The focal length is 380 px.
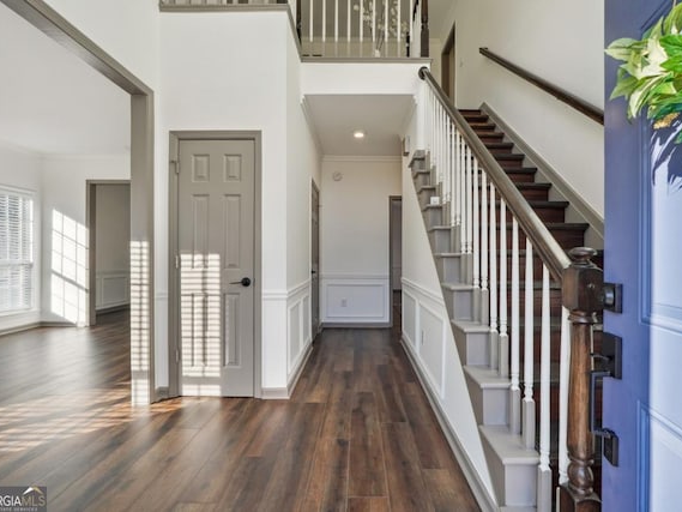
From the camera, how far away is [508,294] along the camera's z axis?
216cm

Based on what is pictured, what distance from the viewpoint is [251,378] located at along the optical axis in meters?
3.10

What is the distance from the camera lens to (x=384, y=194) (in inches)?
234

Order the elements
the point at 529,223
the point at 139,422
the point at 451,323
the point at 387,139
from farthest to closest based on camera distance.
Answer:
1. the point at 387,139
2. the point at 139,422
3. the point at 451,323
4. the point at 529,223

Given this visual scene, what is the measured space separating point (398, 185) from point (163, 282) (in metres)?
3.92

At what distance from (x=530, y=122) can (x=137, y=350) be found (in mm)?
3858

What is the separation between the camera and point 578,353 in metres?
0.98

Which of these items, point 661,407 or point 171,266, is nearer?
point 661,407

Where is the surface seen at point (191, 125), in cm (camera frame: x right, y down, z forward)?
(-122, -107, 313)

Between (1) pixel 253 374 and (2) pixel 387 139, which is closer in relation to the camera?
(1) pixel 253 374

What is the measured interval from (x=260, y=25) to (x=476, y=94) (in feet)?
10.0

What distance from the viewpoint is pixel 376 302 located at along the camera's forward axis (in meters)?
5.88

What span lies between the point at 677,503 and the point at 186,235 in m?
3.18

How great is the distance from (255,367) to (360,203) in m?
3.50

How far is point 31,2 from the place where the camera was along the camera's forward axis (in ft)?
6.13

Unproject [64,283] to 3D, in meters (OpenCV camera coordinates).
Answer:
(-4.34, 0.43, 6.06)

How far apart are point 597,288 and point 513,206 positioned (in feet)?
2.18

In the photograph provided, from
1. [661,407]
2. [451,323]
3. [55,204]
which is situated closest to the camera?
[661,407]

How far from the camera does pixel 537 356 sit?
186 cm

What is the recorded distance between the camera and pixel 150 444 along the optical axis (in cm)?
238

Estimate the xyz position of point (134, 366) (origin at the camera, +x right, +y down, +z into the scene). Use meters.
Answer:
(-1.58, 0.85, 2.95)

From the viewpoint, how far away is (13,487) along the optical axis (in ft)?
6.33

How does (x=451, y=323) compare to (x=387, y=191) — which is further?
(x=387, y=191)
